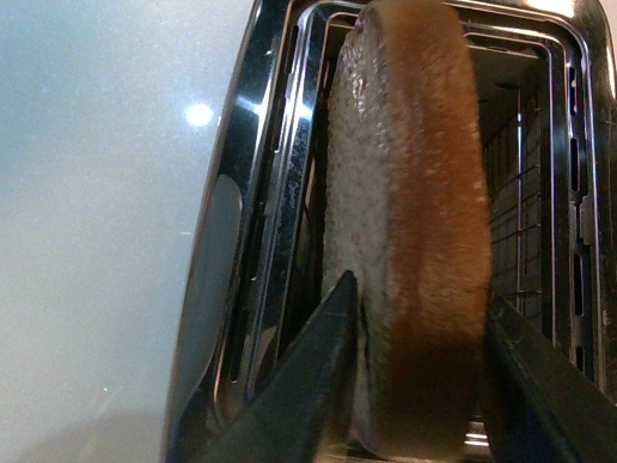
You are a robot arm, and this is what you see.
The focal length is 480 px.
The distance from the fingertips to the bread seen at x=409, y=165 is 3.2cm.
